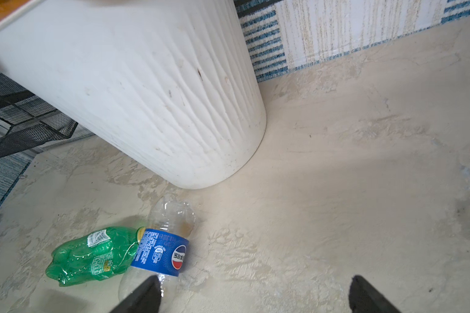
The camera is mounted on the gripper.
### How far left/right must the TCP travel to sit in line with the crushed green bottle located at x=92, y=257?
0.231 m to the left

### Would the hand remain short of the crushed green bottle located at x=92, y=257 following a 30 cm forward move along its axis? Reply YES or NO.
NO

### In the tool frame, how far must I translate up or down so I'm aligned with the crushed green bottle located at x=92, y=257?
0.146 m down

